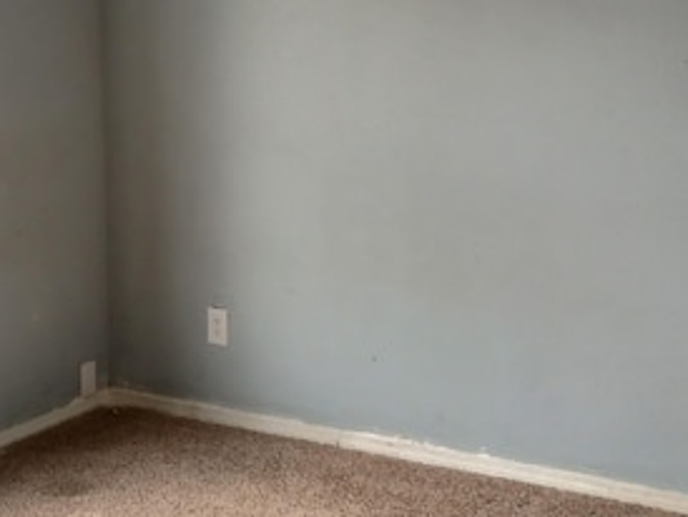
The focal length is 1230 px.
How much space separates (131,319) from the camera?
13.5 ft

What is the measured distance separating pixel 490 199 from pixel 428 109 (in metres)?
0.31

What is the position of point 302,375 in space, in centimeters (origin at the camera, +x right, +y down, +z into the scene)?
(-13, 36, 382)

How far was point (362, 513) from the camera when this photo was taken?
10.9 ft

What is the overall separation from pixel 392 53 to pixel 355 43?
12cm

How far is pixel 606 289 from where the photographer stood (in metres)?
3.33

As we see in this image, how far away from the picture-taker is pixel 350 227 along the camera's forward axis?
365 centimetres

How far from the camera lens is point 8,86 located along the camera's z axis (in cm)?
362

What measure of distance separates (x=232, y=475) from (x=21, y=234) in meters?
0.99

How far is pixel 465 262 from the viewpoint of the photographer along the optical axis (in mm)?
3505

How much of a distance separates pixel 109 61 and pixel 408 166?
112 centimetres

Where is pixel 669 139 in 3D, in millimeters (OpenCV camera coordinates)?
(818, -305, 3176)

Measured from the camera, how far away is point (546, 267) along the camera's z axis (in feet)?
11.1

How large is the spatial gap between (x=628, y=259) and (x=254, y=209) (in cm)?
115

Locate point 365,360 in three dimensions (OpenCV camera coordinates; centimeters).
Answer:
(6, 30, 371)

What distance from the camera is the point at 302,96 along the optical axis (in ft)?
12.0

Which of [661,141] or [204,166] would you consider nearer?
[661,141]

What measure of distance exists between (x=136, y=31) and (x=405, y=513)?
1723mm

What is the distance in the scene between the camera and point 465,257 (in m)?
3.50
